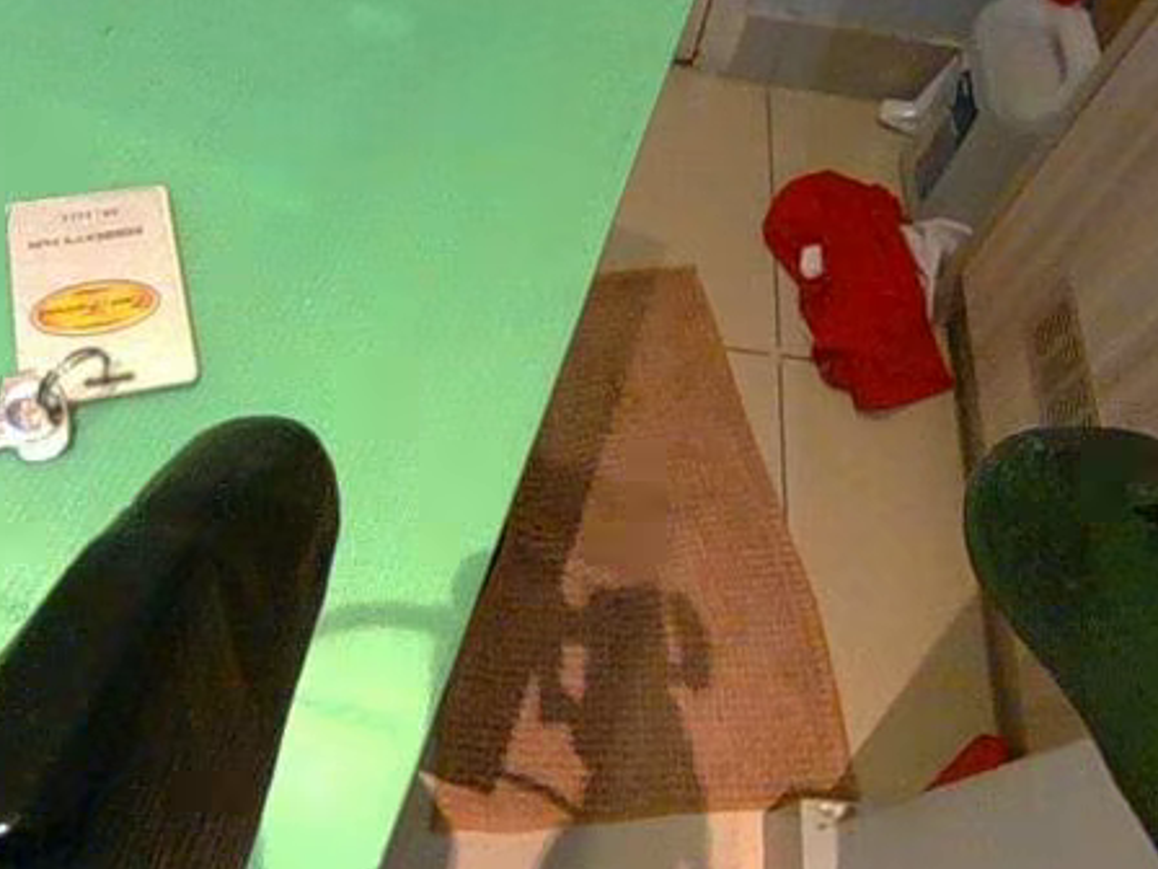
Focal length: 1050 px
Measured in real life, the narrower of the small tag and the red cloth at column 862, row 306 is the small tag.
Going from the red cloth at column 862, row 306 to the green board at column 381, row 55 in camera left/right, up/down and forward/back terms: 33.7 cm to the left, 5.0 cm up and 55.8 cm back.
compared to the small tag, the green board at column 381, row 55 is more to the right in this shot.
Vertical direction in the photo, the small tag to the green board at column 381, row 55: up.
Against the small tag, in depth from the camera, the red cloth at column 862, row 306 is farther.
